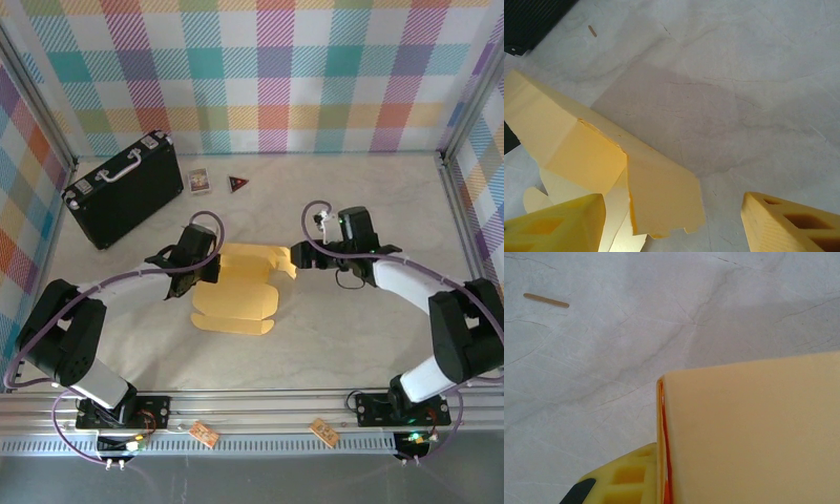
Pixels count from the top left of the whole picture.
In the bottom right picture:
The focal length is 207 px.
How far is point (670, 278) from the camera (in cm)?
17.7
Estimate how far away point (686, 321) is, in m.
0.17
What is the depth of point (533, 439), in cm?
14.6
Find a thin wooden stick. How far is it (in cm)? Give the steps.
Pixel: (546, 300)
Endpoints: (523, 295), (568, 306)
Span in pixels = sqrt((568 - 523)**2 + (306 - 295)**2) = 46 px
Real span ~ 4.1 cm
Distance = focal length * real span / span in pixels = 207 * 4.1 / 46 = 18.4 cm
